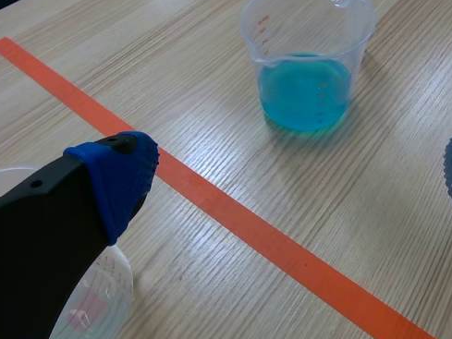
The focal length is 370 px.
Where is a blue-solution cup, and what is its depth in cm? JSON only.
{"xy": [305, 31], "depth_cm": 30.2}
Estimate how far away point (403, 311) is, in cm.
20.1
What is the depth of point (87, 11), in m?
0.429
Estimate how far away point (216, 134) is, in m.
0.293
